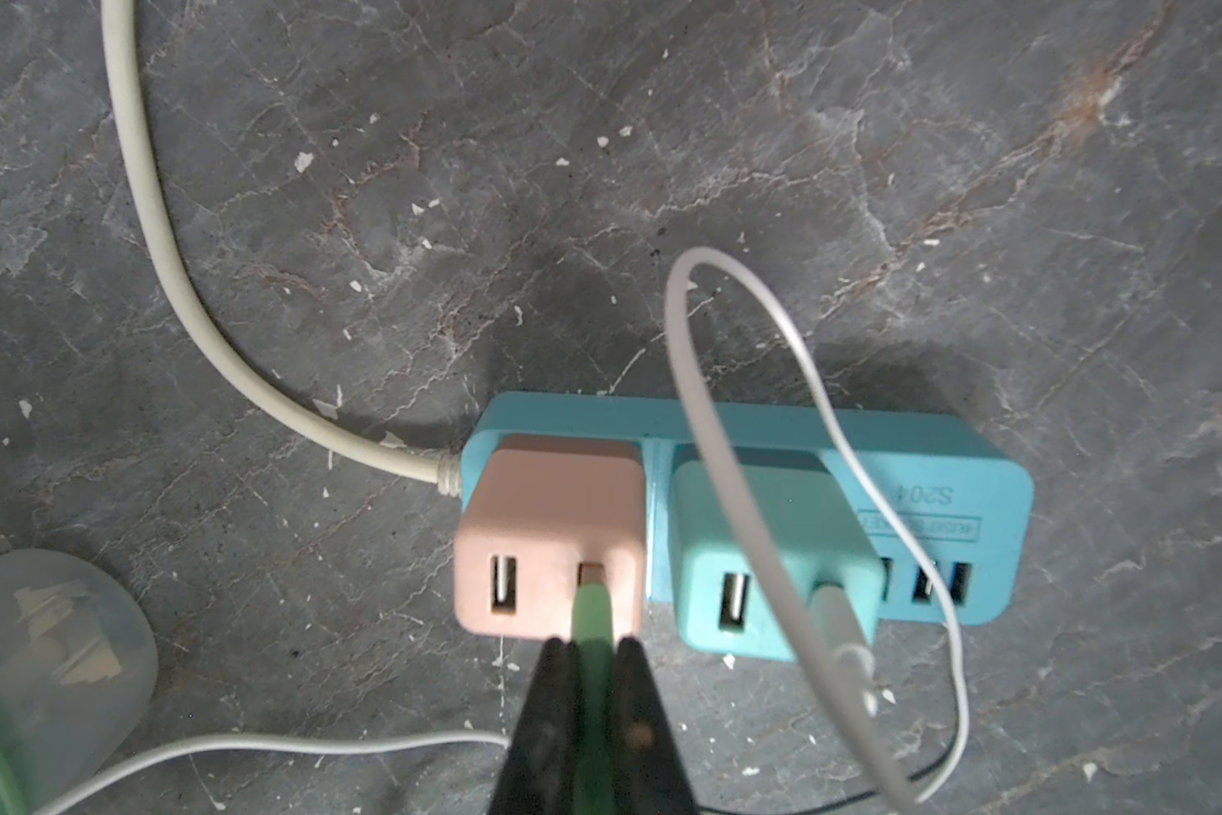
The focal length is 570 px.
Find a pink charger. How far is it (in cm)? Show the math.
Location: (549, 519)
Edges: (455, 536), (644, 541)
Size in the image = √((644 - 455)² + (541 - 536)²) = 189 px
Real size ≈ 4.1 cm
Distance = focal length · real size / size in the image = 570 · 4.1 / 189 = 12.4 cm
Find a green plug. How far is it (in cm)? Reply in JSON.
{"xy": [594, 609], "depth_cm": 9.8}
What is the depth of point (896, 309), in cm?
17.6
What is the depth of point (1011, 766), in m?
0.212
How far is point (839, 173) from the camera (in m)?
0.168
